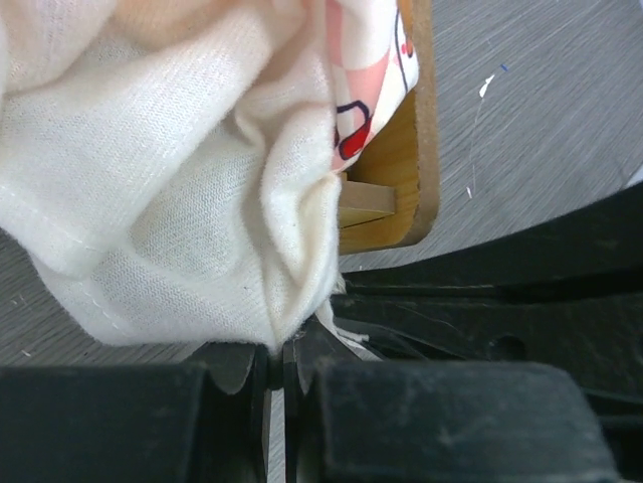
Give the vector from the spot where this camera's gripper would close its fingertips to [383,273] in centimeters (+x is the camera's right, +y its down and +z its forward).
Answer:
(3.6, -0.8, 0.2)

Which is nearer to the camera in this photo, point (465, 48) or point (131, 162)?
point (131, 162)

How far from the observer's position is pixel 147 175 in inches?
3.26

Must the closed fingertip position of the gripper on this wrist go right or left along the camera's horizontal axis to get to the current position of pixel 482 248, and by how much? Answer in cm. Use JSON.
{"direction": "right", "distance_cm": 6.3}

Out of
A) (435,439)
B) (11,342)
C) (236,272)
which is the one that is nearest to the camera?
(435,439)

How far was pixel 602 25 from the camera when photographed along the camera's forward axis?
44.2 centimetres

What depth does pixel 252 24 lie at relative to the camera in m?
0.088

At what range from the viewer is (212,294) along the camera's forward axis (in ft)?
0.308

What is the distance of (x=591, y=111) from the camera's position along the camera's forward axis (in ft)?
1.358

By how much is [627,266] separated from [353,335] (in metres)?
0.090

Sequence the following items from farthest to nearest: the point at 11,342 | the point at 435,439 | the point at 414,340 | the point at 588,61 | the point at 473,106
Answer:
1. the point at 588,61
2. the point at 473,106
3. the point at 11,342
4. the point at 414,340
5. the point at 435,439

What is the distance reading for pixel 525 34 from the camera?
37.6 cm

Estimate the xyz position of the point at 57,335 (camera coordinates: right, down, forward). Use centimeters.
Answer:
(-11.4, 4.1, 17.7)

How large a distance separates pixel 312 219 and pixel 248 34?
0.041 metres

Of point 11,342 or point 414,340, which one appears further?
point 11,342

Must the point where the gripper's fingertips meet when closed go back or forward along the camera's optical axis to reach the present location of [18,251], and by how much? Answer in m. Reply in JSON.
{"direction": "forward", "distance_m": 0.024}

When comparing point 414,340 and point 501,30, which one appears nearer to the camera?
point 414,340

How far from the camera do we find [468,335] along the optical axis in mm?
123

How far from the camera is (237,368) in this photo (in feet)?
0.255

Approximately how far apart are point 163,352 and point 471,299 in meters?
0.142

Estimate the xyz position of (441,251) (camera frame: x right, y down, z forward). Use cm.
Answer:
(8.0, 0.7, 30.0)

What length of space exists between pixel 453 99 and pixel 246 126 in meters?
0.265

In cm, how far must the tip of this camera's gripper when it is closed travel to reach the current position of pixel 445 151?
20.9

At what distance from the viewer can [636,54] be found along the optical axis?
0.470 m

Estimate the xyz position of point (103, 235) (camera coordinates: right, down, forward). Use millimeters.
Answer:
(-44, -1, 84)

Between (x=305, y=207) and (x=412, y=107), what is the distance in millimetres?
70

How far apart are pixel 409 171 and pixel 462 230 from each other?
0.179 metres
